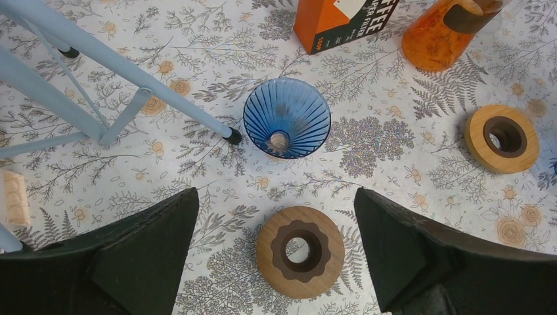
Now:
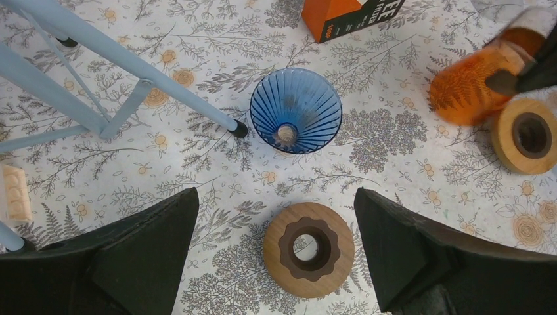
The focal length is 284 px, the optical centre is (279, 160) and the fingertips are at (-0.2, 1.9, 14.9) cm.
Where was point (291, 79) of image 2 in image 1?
[282, 88]
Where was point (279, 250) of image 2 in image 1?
[272, 253]
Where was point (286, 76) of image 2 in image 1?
[278, 85]
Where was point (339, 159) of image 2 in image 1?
[329, 164]
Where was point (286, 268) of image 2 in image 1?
[279, 270]
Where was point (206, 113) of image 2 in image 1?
[202, 120]
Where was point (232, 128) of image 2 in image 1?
[226, 135]
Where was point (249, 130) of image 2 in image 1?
[243, 137]
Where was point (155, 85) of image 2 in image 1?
[153, 93]
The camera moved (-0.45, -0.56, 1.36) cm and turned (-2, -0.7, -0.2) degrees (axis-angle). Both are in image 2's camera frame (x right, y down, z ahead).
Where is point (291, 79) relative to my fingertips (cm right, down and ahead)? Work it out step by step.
In image 1: (282, 88)
Lens distortion: small
Without the rotation = (282, 88) rotated by (2, 0.7, 0.2) degrees = (286, 77)
Disparity in x = 286 − 291 = -5 px, too small to triangulate
Depth ≈ 30.7 cm
Right of the camera ≈ 1.2 cm
Down from the camera ≈ -8.9 cm
From the fingertips = (right, down, depth) − fingertips = (1.2, -8.9, 30.7) − (-0.2, 1.9, 14.9) = (1.4, -10.8, 15.8) cm
If I closed now, would that point be between the fingertips? no
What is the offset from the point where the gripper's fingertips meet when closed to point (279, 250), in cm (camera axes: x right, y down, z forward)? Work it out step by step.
In image 1: (272, 253)
Lens distortion: small
Without the rotation = (272, 253) rotated by (2, 0.7, 0.2) degrees = (275, 242)
Disparity in y = 242 − 250 = -8 px, too small to triangulate
Depth ≈ 30.2 cm
Right of the camera = (x − centre x) × depth / focal length = (279 − 279) × 30.2 / 284 = 0.0 cm
Down from the camera = (y − centre y) × depth / focal length = (250 − 160) × 30.2 / 284 = 9.6 cm
From the fingertips = (right, down, depth) − fingertips = (0.0, 9.6, 30.2) − (-0.2, 1.9, 14.9) = (0.2, 7.7, 15.3) cm
If I closed now, would that point be between the fingertips? no
